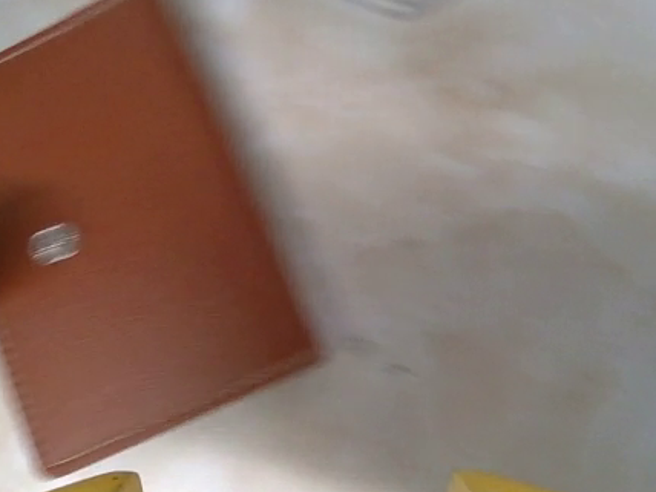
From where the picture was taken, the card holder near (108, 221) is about 14.3cm away.
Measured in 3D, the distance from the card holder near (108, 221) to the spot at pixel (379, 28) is 8.4cm.
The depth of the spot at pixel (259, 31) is 16.2cm.
